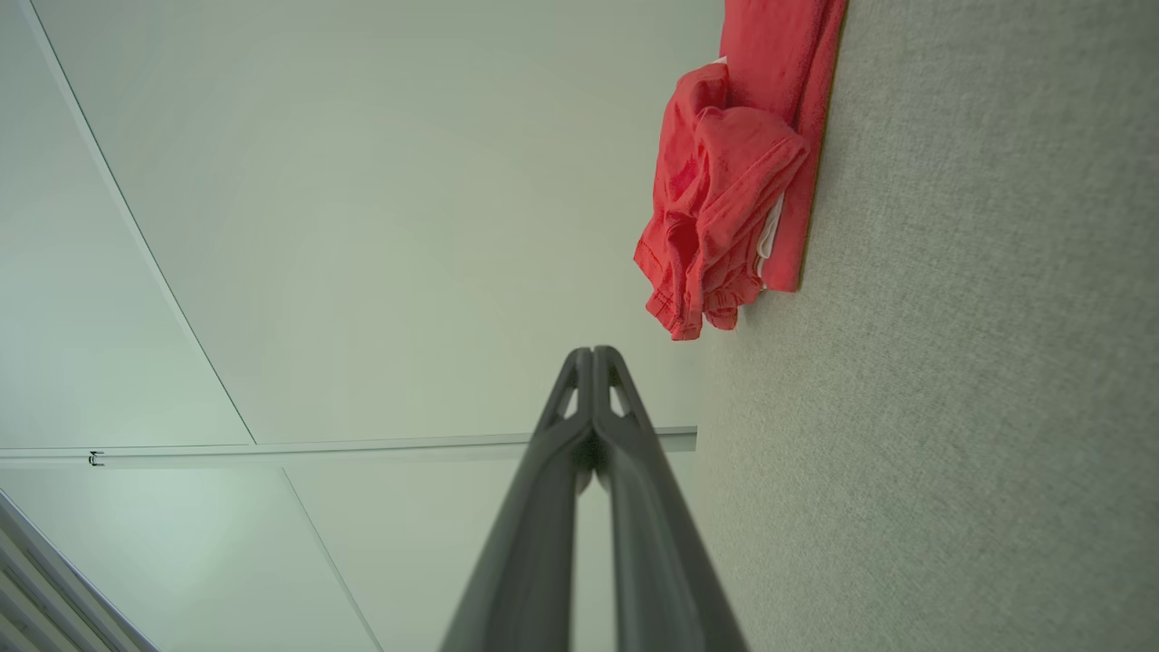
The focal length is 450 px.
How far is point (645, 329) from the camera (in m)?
0.790
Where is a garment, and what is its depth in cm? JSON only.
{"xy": [730, 159], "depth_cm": 21.5}
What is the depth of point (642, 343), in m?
0.806
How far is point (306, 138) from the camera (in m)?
0.608
